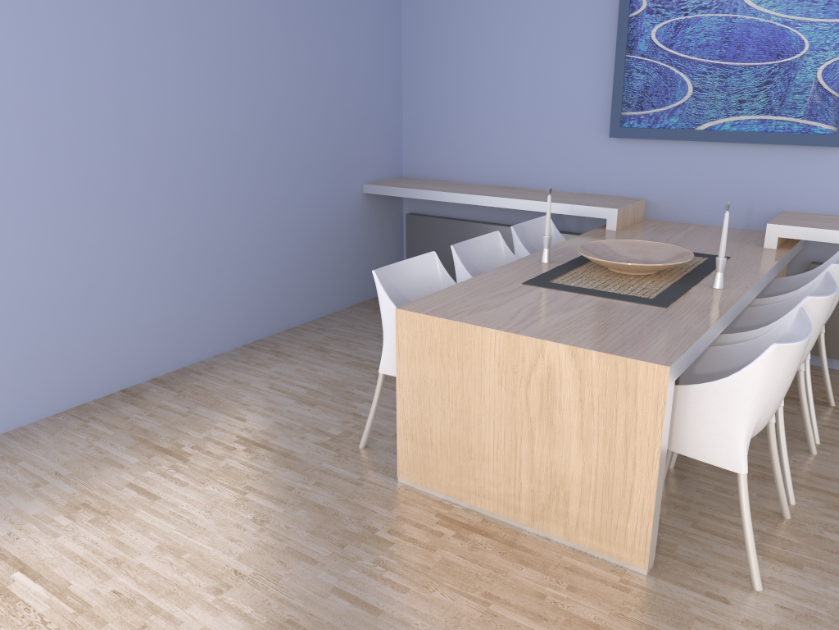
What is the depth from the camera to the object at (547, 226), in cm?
329.5
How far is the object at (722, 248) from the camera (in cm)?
287.5
